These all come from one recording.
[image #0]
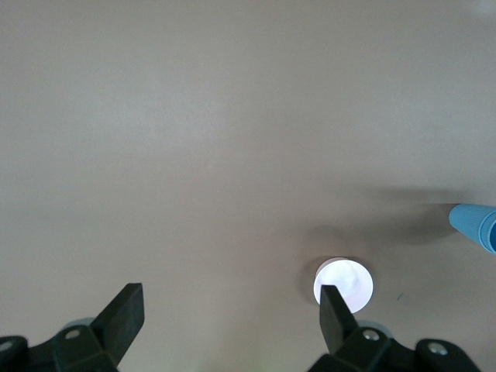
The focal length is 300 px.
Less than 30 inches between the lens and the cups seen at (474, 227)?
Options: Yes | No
Yes
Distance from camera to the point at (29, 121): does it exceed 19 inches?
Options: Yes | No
Yes
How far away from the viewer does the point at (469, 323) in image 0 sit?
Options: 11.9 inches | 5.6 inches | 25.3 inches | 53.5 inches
25.3 inches
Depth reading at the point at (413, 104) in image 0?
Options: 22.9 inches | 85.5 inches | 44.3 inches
22.9 inches
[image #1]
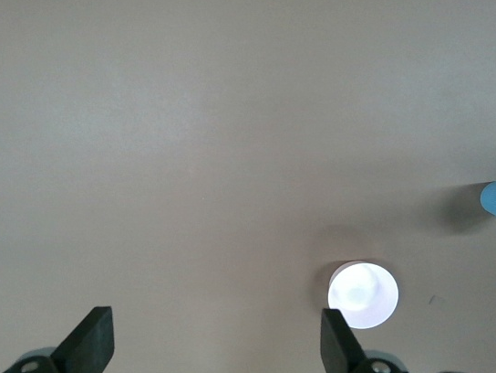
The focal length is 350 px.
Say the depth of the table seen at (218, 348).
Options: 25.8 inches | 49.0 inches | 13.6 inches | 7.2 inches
25.8 inches
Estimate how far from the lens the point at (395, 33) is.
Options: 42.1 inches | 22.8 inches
22.8 inches
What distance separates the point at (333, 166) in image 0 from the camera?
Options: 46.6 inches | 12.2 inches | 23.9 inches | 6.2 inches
23.9 inches
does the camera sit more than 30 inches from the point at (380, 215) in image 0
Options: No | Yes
No
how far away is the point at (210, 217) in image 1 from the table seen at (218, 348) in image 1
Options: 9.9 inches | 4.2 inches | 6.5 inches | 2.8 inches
9.9 inches
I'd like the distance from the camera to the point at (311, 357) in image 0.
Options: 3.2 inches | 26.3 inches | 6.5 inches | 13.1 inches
26.3 inches
